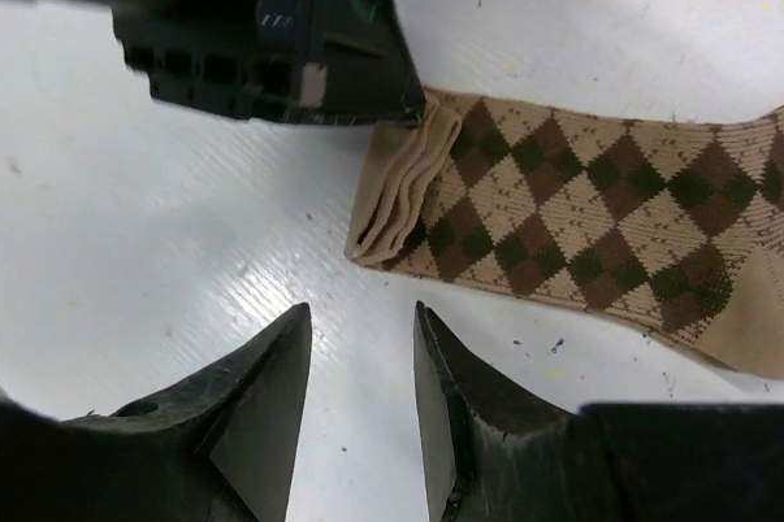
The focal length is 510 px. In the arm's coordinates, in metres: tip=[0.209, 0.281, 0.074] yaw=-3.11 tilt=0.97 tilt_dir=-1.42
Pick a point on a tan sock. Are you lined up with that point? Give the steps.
Tan sock: at (641, 222)
Going straight down, the gripper lands at: (394, 313)
Error right in the picture ≈ 0.099 m
Error up in the picture ≈ 0.036 m
Picture right, in the arm's axes = (cos(yaw), sin(yaw)) = (cos(-3.11), sin(-3.11)) = (-1.000, -0.032)
Picture up, in the arm's axes = (-sin(yaw), cos(yaw)) = (0.032, -1.000)
Move = error right · picture right + error up · picture up = 0.099 · (-1.000, -0.032) + 0.036 · (0.032, -1.000) = (-0.098, -0.039) m
New position = tip + move = (0.209, 0.281) + (-0.098, -0.039) = (0.111, 0.242) m
Length of the move = √((-0.098)² + (-0.039)²) = 0.105 m
Lined up (within 0.02 m)? 0.105 ≥ 0.02, so no
